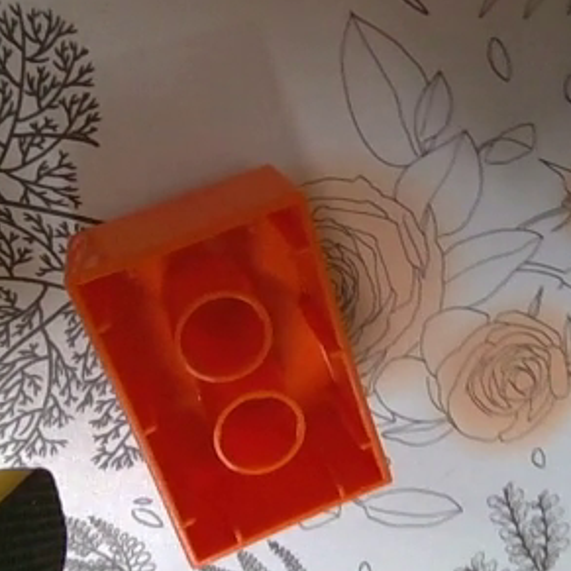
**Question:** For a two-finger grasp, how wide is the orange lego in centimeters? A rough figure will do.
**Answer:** 3 centimetres

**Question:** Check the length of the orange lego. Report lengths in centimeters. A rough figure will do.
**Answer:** 5 centimetres

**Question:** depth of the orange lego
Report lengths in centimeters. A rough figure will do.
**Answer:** 10 centimetres

